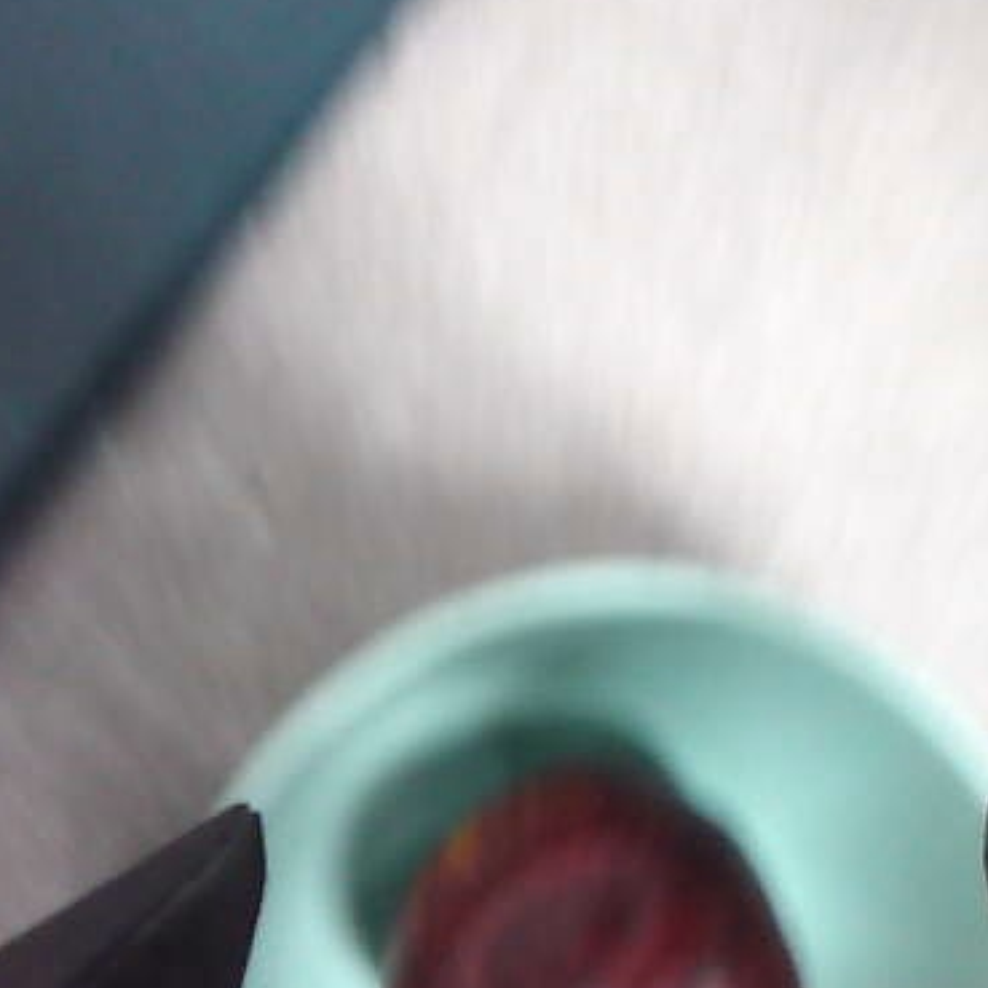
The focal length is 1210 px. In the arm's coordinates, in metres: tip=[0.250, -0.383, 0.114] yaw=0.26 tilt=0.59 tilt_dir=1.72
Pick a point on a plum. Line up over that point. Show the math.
Plum: at (595, 986)
Going straight down, the gripper lands at: (615, 828)
Error right in the picture ≈ -0.003 m
Error up in the picture ≈ -0.020 m
Picture right, in the arm's axes = (cos(yaw), sin(yaw)) = (cos(0.26), sin(0.26)) = (0.966, 0.257)
Picture up, in the arm's axes = (-sin(yaw), cos(yaw)) = (-0.257, 0.966)
Move = error right * picture right + error up * picture up = -0.003 * (0.966, 0.257) + (-0.020) * (-0.257, 0.966) = (0.002, -0.020) m
Target = tip + move = (0.250, -0.383) + (0.002, -0.020) = (0.252, -0.403) m
Distance to move = sqrt(0.002^2 + (-0.020)^2) = 0.02010 m
Lined up already (within 0.02 m)? 0.02010 >= 0.02, so no
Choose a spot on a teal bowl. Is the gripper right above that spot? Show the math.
Teal bowl: at (834, 767)
Going straight down, the gripper lands at: (615, 828)
Error right in the picture ≈ 0.037 m
Error up in the picture ≈ 0.009 m
Picture right, in the arm's axes = (cos(yaw), sin(yaw)) = (cos(0.26), sin(0.26)) = (0.966, 0.257)
Picture up, in the arm's axes = (-sin(yaw), cos(yaw)) = (-0.257, 0.966)
Move = error right * picture right + error up * picture up = 0.037 * (0.966, 0.257) + 0.009 * (-0.257, 0.966) = (0.033, 0.018) m
Target = tip + move = (0.250, -0.383) + (0.033, 0.018) = (0.283, -0.365) m
Distance to move = sqrt(0.033^2 + 0.018^2) = 0.038 m
Lined up (within 0.02 m)? 0.038 >= 0.02, so no
